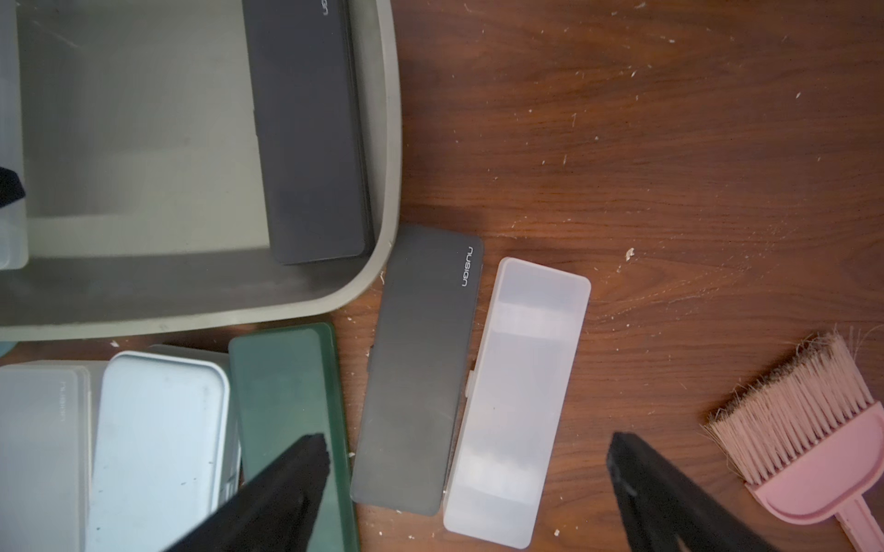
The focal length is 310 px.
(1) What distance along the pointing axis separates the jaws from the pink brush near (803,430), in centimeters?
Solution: 10.9 centimeters
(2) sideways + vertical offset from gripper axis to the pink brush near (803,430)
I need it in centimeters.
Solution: right 27.9 centimeters, down 12.5 centimeters
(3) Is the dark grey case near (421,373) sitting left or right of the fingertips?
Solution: left
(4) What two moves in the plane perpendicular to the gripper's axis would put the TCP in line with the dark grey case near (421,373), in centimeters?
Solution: left 2.5 centimeters, down 7.4 centimeters
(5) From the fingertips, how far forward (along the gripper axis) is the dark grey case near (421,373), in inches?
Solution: 4.4 inches
